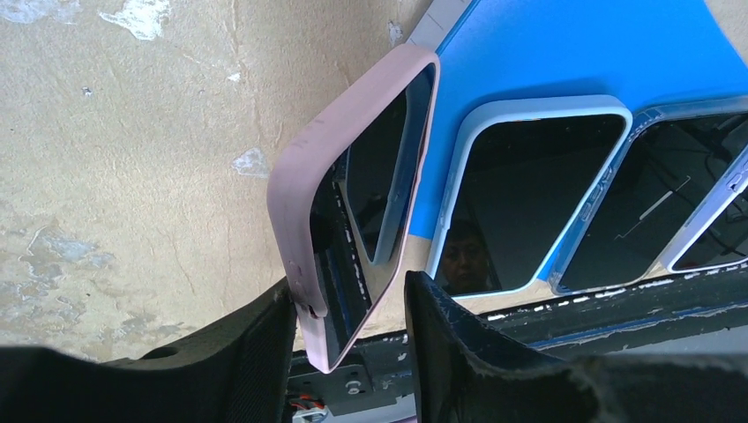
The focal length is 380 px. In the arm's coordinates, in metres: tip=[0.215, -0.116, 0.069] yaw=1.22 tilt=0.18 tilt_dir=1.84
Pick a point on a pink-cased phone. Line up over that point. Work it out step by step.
Pink-cased phone: at (331, 132)
Where the gripper would land: (359, 279)
Offset right in the picture ≈ -0.006 m
Offset up in the picture ≈ 0.067 m
Picture right, in the arm's axes = (cos(yaw), sin(yaw)) = (cos(1.22), sin(1.22)) = (0.344, 0.939)
Picture up, in the arm's axes = (-sin(yaw), cos(yaw)) = (-0.939, 0.344)
Move = offset right * picture right + offset up * picture up = -0.006 * (0.344, 0.939) + 0.067 * (-0.939, 0.344) = (-0.065, 0.017) m
New position = tip + move = (0.215, -0.116) + (-0.065, 0.017) = (0.150, -0.099) m
Length of the move = sqrt((-0.065)^2 + 0.017^2) = 0.067 m
Already lined up (within 0.02 m)? 0.067 >= 0.02, so no
